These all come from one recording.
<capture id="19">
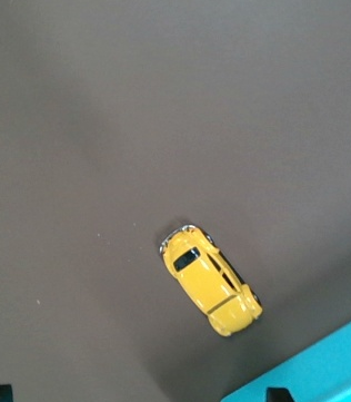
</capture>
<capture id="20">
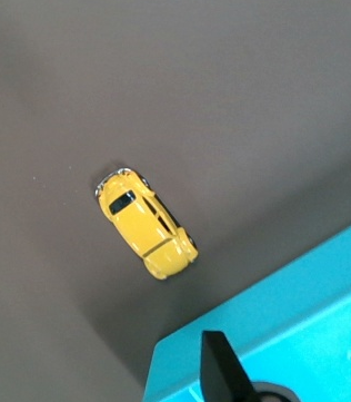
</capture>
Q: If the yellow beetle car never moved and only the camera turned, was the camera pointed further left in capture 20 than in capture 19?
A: no
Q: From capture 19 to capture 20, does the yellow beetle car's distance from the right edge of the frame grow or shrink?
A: grow
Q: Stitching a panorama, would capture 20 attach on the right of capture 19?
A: yes
